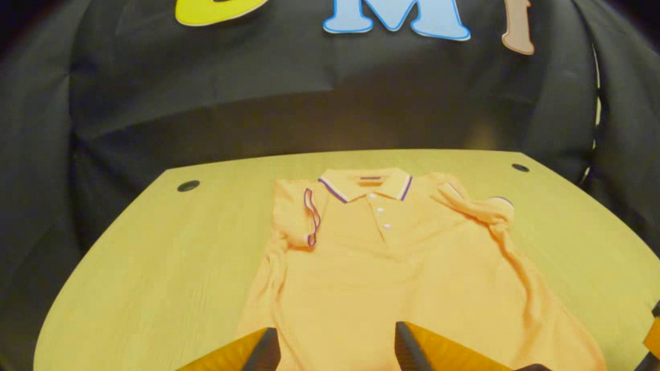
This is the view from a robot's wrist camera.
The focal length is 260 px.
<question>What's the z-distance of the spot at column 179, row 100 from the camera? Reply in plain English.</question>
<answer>Along the camera's viewing axis, the spot at column 179, row 100 is 61.1 centimetres out.</answer>
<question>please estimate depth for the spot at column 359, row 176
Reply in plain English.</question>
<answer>The spot at column 359, row 176 lies at roughly 53.0 centimetres from the camera.</answer>
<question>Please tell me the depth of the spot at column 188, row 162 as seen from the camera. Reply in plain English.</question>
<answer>In this image, the depth of the spot at column 188, row 162 is roughly 69.2 centimetres.</answer>
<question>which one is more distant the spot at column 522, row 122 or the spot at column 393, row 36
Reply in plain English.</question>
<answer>Seen from the camera, of the spot at column 522, row 122 and the spot at column 393, row 36 the further one is the spot at column 522, row 122.</answer>
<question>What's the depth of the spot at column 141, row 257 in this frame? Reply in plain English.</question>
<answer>The spot at column 141, row 257 has a depth from the camera of 31.0 centimetres.</answer>
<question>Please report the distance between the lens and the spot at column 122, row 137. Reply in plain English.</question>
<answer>The spot at column 122, row 137 has a depth from the camera of 62.2 centimetres.</answer>
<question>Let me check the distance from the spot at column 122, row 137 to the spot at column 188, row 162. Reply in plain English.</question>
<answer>The segment joining the spot at column 122, row 137 and the spot at column 188, row 162 has a length of 28.2 centimetres.</answer>
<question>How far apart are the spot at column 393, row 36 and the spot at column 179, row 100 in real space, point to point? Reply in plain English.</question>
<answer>As the crow flies, the spot at column 393, row 36 to the spot at column 179, row 100 is 60.8 centimetres.</answer>
